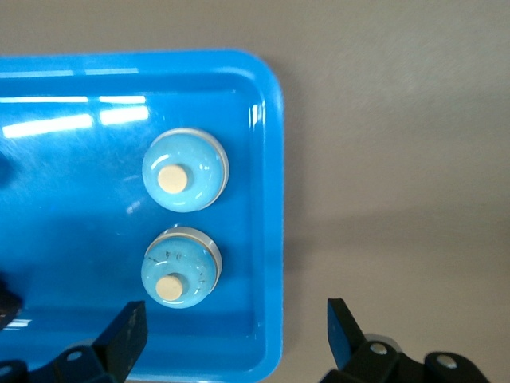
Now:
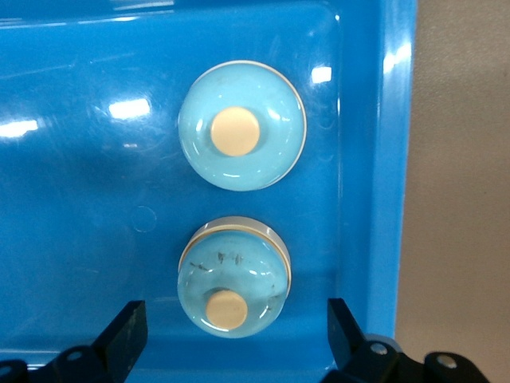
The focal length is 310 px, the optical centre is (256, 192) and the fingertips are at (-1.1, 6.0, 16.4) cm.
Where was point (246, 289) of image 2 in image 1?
[182, 275]
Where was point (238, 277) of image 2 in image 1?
[177, 267]
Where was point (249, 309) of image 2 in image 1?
[184, 288]
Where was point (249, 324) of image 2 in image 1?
[185, 298]
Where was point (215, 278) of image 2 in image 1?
[163, 268]
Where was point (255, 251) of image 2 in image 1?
[190, 250]
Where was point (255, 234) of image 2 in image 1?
[193, 239]
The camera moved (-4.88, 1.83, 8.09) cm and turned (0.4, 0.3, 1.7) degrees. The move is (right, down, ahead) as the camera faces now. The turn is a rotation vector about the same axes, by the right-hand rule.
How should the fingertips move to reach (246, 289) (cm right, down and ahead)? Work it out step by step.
Same point in image 1: (182, 275)
Lens distortion: small
With the camera's turn undone = (182, 275) rotated by (-0.4, -0.3, -1.7) degrees = (183, 280)
Shift in x = 183 - 246 = -63 px
Pixels from centre = 183 - 256 = -73 px
Depth = (focal length · move right - pixels from centre · move ahead) / shift = (310 · (-4.88) - (-73) · 8.09) / (-63) = (-1512.8 - (-590.57)) / (-63) = -922.23 / (-63) = 14.6 cm
Right of the camera = (x - centre x) · depth / focal length = (246 - 256) · 14.6 / 310 = -0.5 cm
Down from the camera = (y - centre y) · depth / focal length = (289 - 192) · 14.6 / 310 = 4.6 cm
Offset = (right, down, depth) - fingertips = (-0.5, 4.6, 14.6) - (-1.1, 6.0, 16.4) = (0.6, -1.4, -1.8) cm
Would closing now pinch that exact spot? maybe
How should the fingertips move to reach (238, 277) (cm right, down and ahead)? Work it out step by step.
Same point in image 1: (177, 267)
Lens distortion: small
With the camera's turn undone = (177, 267) rotated by (-0.4, -0.3, -1.7) degrees = (177, 272)
Shift in x = 177 - 238 = -61 px
Pixels from centre = 177 - 256 = -79 px
Depth = (focal length · move right - pixels from centre · move ahead) / shift = (310 · (-4.88) - (-79) · 8.09) / (-61) = (-1512.8 - (-639.11)) / (-61) = -873.69 / (-61) = 14.3 cm
Right of the camera = (x - centre x) · depth / focal length = (238 - 256) · 14.3 / 310 = -0.8 cm
Down from the camera = (y - centre y) · depth / focal length = (277 - 192) · 14.3 / 310 = 3.9 cm
Offset = (right, down, depth) - fingertips = (-0.8, 3.9, 14.3) - (-1.1, 6.0, 16.4) = (0.3, -2.1, -2.1) cm
Would closing now pinch that exact spot? no
